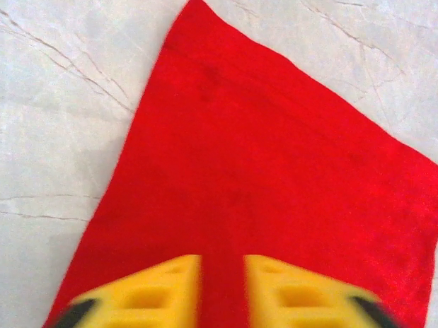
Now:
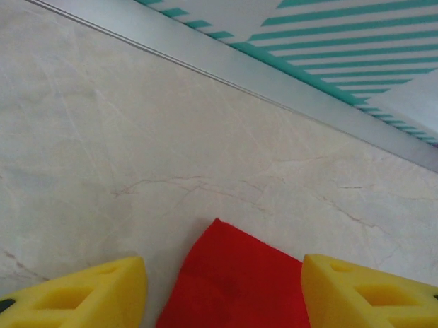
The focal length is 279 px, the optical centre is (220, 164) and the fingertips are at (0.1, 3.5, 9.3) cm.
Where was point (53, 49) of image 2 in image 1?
out of view
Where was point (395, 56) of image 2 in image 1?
out of view
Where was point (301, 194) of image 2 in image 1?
[290, 1]
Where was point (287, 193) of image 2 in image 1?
out of view
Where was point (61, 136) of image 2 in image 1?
out of view
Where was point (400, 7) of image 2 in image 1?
out of view
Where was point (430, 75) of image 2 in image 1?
out of view
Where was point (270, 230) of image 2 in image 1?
[255, 31]
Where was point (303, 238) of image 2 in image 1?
[291, 45]
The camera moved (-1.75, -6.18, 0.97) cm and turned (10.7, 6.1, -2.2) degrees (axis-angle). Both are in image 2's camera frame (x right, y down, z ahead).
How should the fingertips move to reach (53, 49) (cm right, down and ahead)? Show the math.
Match in image 1: out of view, so can't triangulate
Estimated depth ≈ 9.4 cm
Right of the camera = (x − centre x) × depth / focal length = (53 − 220) × 9.4 / 279 = -5.6 cm
Down from the camera = (y − centre y) × depth / focal length = (49 − 164) × 9.4 / 279 = -3.9 cm
Offset = (right, down, depth) − fingertips = (-5.6, -3.9, 9.4) − (0.1, 3.5, 9.3) = (-5.7, -7.4, 0.1) cm
If I closed now, would that point be between the fingertips? no
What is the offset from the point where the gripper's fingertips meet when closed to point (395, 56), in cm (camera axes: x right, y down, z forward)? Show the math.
Match in image 1: out of view, so can't triangulate
Estimated depth ≈ 13.4 cm
Right of the camera = (x − centre x) × depth / focal length = (395 − 220) × 13.4 / 279 = 8.4 cm
Down from the camera = (y − centre y) × depth / focal length = (56 − 164) × 13.4 / 279 = -5.2 cm
Offset = (right, down, depth) − fingertips = (8.4, -5.2, 13.4) − (0.1, 3.5, 9.3) = (8.3, -8.7, 4.1) cm
If I closed now, would that point be between the fingertips? no
